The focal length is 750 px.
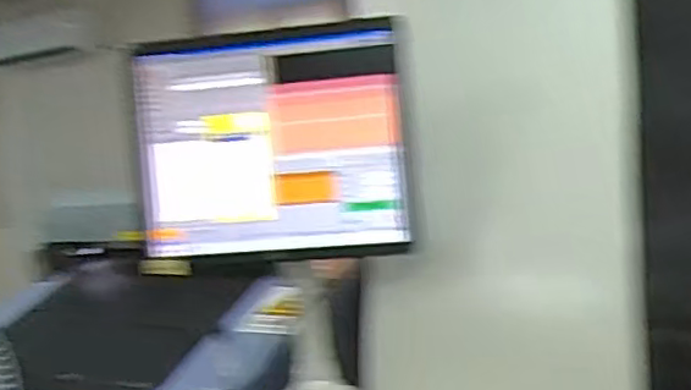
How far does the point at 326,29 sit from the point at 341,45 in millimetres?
28

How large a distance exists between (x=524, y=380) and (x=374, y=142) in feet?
1.209

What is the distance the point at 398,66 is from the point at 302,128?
14.9cm

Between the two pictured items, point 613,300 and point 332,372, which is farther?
point 332,372

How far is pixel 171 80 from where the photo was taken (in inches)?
40.08

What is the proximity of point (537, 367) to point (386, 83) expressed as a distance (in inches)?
16.46

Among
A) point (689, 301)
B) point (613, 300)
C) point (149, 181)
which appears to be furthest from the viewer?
point (689, 301)

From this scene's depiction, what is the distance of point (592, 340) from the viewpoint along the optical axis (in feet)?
3.102

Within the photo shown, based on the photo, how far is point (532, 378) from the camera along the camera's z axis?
3.195ft

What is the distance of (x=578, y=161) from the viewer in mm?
969

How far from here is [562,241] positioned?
965 mm

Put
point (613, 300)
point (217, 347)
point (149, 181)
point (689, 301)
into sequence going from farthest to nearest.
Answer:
point (217, 347)
point (689, 301)
point (149, 181)
point (613, 300)

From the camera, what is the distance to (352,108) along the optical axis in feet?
3.211

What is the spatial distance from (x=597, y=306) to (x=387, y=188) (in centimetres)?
30.5

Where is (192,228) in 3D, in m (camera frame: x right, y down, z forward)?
(-0.207, 0.045, 1.013)

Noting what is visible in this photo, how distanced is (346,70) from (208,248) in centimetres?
30.4

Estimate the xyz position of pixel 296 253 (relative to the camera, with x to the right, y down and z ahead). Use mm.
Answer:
(-67, 79, 1005)

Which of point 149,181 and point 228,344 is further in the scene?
point 228,344

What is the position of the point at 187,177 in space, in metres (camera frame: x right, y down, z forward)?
(-0.214, -0.023, 1.013)

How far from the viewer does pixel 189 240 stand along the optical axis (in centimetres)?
102.4

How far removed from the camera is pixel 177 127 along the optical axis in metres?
1.016

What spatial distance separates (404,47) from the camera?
97.3 centimetres

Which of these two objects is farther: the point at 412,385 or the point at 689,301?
the point at 689,301
